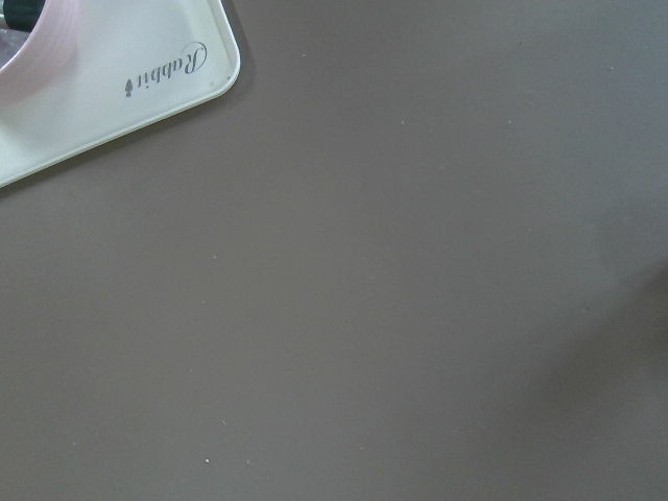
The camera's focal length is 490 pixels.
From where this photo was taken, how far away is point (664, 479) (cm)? about 40.4 centimetres
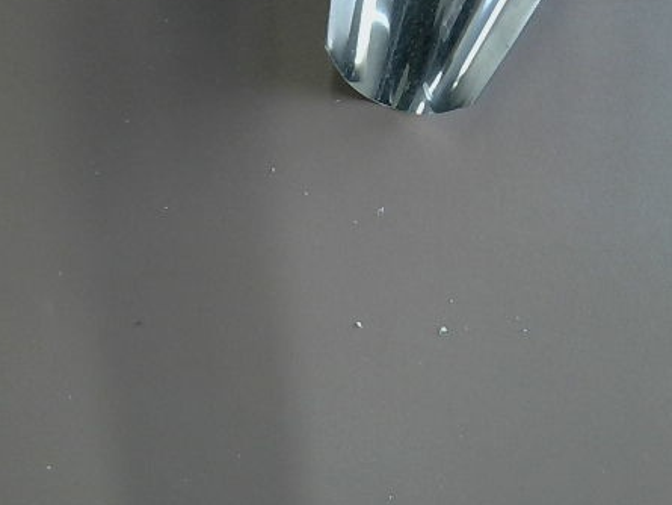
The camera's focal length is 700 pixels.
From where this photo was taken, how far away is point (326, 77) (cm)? about 31.2 centimetres
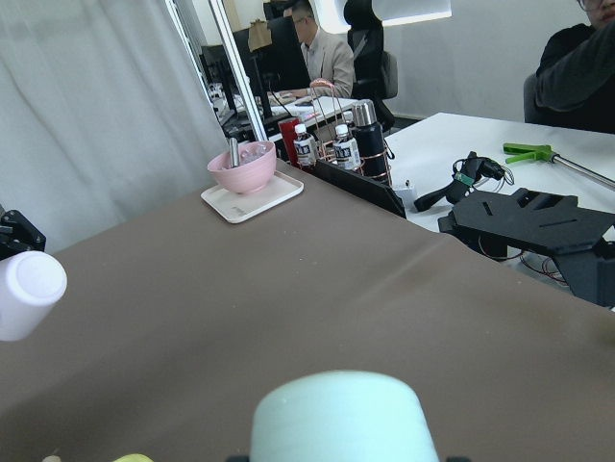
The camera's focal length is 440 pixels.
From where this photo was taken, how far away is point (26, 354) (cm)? about 84.4 centimetres
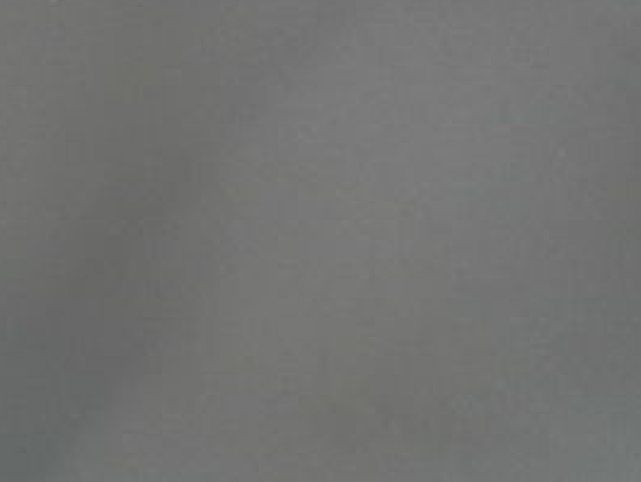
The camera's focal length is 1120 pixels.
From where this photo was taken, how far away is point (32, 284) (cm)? about 31.8 centimetres
